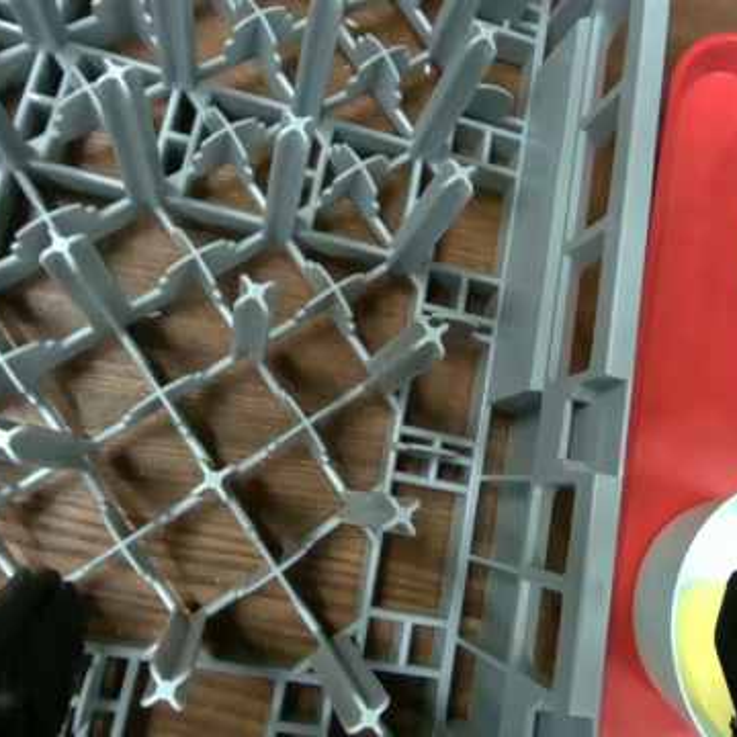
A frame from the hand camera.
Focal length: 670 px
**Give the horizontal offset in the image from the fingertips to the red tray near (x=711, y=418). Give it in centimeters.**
Right: 14.9 cm

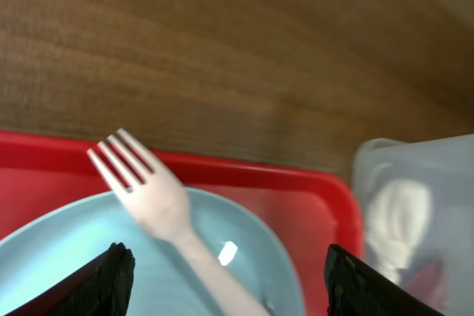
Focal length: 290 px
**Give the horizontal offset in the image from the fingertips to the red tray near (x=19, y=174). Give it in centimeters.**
Left: 8.8 cm

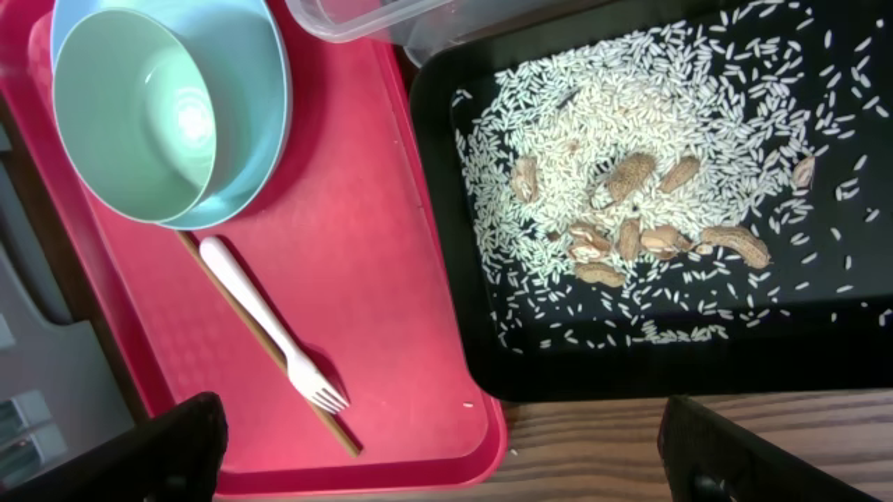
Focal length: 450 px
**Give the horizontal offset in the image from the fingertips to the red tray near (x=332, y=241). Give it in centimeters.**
Left: 7.3 cm

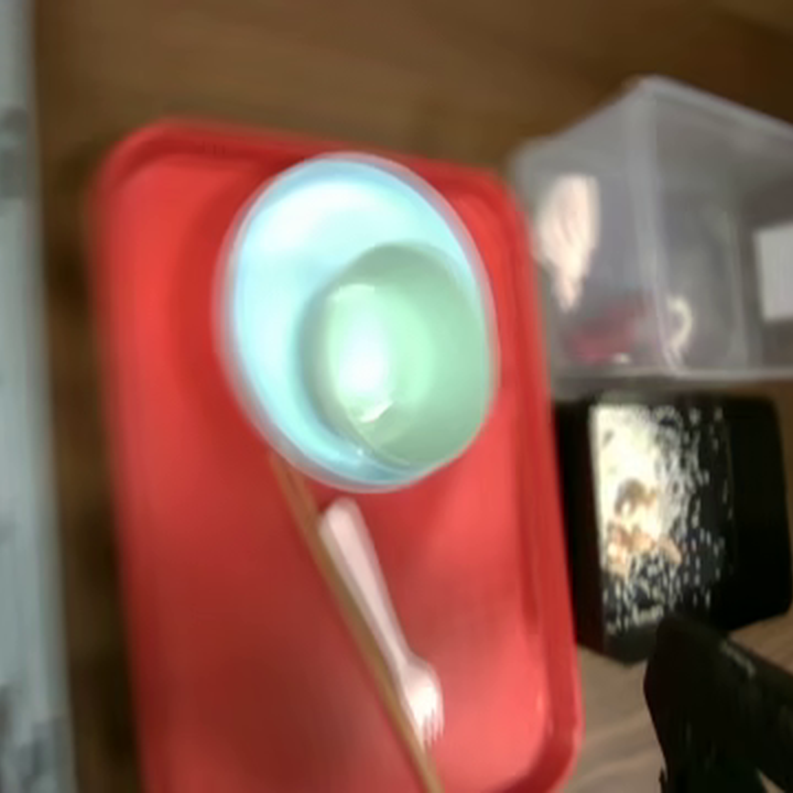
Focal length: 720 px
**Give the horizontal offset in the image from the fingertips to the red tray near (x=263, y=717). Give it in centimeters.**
Left: 2.1 cm

